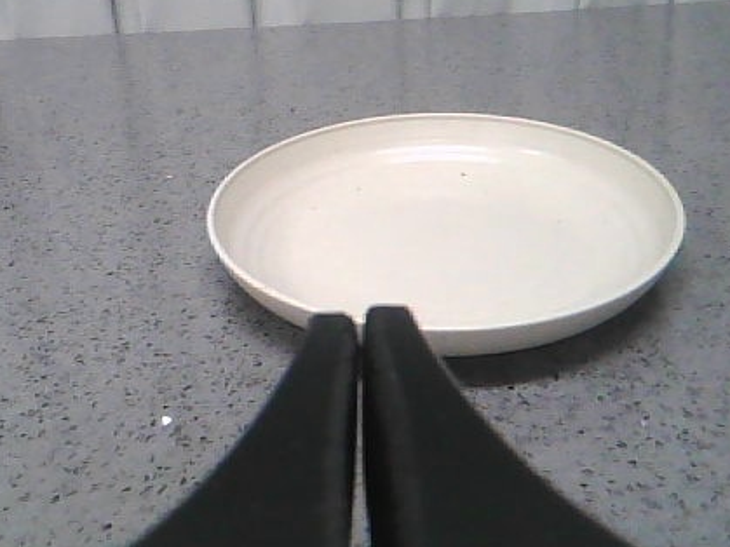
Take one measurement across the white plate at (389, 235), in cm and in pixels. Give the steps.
Real size ≈ 18.6 cm
Edges: (208, 235), (683, 235)
Size in pixels = 683 - 208 = 475 px
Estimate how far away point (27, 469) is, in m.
0.272
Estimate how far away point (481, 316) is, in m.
0.326
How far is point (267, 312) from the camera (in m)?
0.343
